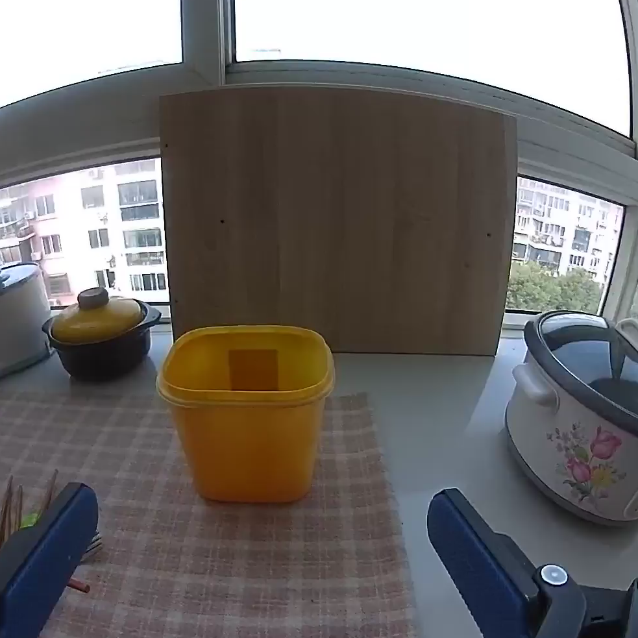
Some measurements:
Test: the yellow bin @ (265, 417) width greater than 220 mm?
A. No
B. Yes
A.
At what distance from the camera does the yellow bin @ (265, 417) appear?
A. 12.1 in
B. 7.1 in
A.
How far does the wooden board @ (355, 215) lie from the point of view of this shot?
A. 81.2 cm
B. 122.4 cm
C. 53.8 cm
C.
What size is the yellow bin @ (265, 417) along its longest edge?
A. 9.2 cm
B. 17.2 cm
B.
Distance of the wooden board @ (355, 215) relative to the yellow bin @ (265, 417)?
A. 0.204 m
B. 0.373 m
B.
